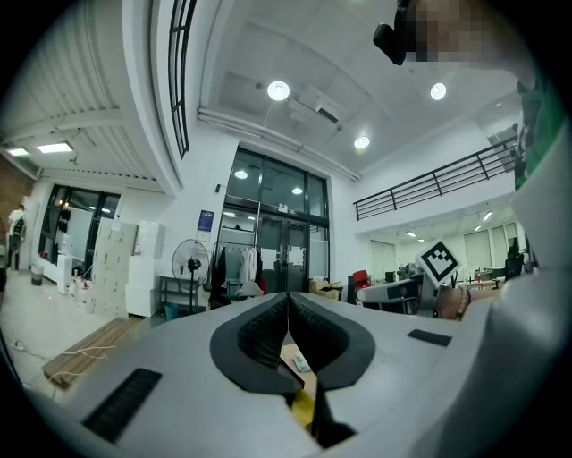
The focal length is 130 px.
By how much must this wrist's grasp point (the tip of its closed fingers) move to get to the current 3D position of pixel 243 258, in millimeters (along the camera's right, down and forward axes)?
(-1020, 618, 2931)

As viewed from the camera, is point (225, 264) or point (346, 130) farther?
point (346, 130)

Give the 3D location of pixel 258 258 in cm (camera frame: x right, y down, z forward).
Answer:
(-67.3, 70.6, 314.4)

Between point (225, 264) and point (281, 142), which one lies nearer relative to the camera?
point (225, 264)

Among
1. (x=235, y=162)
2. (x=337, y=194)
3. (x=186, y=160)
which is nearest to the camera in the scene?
(x=186, y=160)

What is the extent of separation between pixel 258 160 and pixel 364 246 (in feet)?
18.879

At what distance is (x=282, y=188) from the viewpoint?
467.9cm

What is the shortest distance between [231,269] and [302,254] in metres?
2.305

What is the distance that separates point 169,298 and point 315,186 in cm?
598.1

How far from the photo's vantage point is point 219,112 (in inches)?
136.42

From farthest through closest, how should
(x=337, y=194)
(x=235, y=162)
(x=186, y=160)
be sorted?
1. (x=337, y=194)
2. (x=235, y=162)
3. (x=186, y=160)

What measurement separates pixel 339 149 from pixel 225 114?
4.764 meters

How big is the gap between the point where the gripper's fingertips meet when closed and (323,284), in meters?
4.379

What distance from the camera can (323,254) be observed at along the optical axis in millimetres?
4984

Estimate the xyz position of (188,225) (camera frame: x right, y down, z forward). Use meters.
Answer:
(-2.218, -0.076, 2.659)

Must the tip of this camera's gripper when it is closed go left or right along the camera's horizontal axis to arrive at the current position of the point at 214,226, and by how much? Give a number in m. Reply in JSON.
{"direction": "left", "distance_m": 1.718}

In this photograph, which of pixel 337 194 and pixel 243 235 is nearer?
pixel 243 235

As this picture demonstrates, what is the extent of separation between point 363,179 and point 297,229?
13.919 feet

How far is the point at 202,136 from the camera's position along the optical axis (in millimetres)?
3142

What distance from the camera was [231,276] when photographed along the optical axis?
3.206 m

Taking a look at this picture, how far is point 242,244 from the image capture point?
128.65 inches

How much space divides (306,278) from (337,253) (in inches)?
59.47

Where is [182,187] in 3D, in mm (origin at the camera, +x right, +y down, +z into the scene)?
(-2479, -996, 2697)

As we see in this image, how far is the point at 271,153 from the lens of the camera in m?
4.383

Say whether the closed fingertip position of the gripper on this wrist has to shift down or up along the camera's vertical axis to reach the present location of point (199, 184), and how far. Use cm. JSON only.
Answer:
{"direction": "up", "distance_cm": 116.1}

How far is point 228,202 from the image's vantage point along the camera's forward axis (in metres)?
3.499

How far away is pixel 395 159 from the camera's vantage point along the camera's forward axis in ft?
14.988
